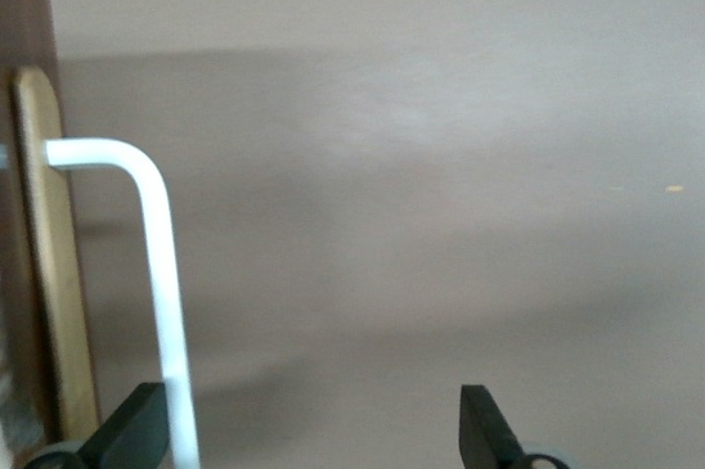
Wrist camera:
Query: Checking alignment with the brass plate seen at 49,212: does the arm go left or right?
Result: Left, judging by the image.
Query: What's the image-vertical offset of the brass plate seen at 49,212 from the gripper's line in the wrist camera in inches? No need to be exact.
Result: Shift 3 inches up to line up.
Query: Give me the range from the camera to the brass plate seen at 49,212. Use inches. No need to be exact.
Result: The depth is 6 inches.
